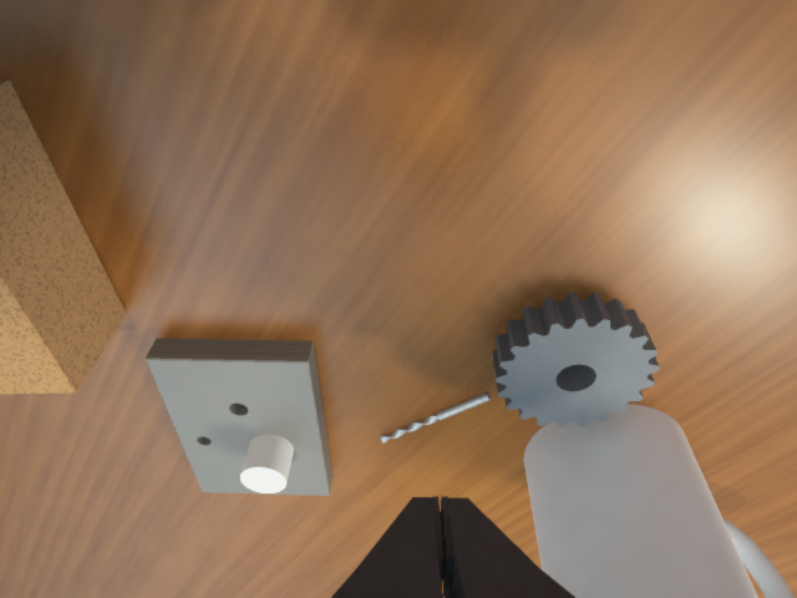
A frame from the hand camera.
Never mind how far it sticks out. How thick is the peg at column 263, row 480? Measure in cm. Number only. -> 1.9
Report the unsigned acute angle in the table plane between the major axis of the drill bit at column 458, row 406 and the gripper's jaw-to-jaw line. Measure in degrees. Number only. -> 36
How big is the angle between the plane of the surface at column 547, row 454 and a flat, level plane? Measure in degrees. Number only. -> 90
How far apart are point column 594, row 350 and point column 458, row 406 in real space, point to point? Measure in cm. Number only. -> 6.4
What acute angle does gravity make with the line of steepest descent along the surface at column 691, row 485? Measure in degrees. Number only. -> 0
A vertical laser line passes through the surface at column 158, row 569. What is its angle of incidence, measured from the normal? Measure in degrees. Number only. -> 0
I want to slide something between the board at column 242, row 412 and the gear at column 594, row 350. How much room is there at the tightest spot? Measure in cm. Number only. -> 7.0
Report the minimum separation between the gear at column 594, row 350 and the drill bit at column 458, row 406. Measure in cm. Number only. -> 0.8
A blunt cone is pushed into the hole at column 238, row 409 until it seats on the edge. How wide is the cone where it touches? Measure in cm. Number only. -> 0.8
